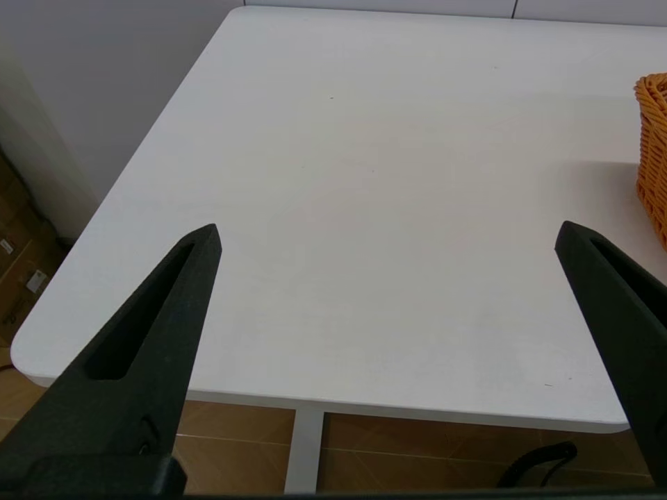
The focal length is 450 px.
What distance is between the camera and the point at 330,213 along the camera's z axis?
38.1 centimetres

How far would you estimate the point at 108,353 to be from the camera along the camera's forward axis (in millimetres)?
81

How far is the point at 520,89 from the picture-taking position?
509 mm

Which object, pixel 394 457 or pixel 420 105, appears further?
pixel 394 457

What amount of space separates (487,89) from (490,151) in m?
0.119

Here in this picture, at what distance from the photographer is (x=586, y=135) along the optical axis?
1.483ft

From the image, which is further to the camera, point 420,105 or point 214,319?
point 420,105

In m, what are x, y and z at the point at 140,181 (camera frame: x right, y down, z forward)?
(-0.172, -0.061, 0.411)

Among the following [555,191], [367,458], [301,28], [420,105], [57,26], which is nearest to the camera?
[555,191]

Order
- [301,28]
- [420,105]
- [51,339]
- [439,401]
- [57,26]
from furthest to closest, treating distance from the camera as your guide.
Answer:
[57,26], [301,28], [420,105], [51,339], [439,401]

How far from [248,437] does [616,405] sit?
35.82 inches

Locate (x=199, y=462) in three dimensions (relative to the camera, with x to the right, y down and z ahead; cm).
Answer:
(-29.3, 46.8, 99.5)

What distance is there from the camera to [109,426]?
0.066 metres

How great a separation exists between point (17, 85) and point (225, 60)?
58.7 centimetres

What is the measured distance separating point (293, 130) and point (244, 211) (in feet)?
0.403

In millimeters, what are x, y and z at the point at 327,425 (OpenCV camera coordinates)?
(-12, 401, 1021)

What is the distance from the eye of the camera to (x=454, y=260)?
0.344m

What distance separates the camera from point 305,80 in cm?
52.6

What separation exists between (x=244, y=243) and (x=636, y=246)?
31.9cm

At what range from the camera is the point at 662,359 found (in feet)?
0.249

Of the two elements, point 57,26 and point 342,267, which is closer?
point 342,267

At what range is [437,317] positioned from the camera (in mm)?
311

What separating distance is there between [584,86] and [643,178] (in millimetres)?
197
